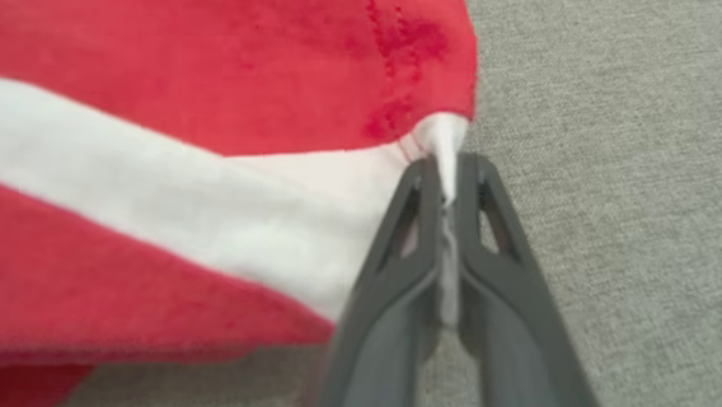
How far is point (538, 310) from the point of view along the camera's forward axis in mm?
72

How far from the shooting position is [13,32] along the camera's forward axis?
126mm

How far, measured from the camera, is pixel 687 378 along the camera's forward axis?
12.5 centimetres

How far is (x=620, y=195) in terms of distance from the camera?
0.489 ft

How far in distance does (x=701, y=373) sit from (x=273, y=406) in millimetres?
85

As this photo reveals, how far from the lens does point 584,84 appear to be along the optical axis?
17.1cm

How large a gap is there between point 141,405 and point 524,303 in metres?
0.084

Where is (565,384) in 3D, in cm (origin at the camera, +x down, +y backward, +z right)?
(1.8, -6.4, 2.1)

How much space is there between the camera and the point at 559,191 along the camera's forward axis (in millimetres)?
150

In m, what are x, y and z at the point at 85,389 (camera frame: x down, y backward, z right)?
(0.035, -0.129, -0.052)

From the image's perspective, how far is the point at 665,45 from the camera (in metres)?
0.181

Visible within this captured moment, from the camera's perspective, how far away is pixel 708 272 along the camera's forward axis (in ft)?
0.451

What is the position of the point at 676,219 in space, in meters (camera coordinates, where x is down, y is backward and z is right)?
(0.004, -0.145, 0.076)

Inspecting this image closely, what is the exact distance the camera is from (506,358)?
6.8 cm
